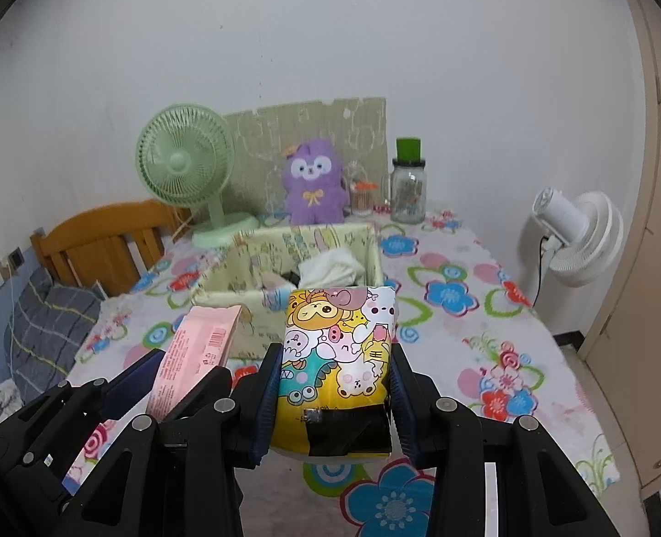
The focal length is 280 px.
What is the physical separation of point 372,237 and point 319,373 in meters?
0.260

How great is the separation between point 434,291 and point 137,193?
34.03 inches

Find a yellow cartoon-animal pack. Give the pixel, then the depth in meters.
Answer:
(337, 359), 0.104 meters

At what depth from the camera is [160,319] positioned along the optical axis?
1.298 feet

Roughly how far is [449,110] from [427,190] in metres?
0.229

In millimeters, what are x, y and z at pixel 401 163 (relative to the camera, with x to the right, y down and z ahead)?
(148, -220, 552)

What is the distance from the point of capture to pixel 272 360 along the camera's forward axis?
0.339 feet

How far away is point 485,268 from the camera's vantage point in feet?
1.436

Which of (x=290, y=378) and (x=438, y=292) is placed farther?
(x=438, y=292)

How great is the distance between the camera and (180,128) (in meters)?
0.431

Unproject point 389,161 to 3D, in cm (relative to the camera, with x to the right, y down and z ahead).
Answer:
(15.0, -27.6, 68.0)

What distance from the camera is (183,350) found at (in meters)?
0.145

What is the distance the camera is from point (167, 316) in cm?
40.0

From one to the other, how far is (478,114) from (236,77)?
0.628 meters

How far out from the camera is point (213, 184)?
20.41 inches

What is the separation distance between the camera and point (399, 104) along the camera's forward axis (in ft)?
1.971

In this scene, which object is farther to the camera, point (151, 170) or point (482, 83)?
point (482, 83)

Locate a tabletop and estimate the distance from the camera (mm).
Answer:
(483, 351), 289 mm

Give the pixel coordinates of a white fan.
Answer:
(579, 240)

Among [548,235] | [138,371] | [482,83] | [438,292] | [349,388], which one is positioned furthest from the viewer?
[548,235]
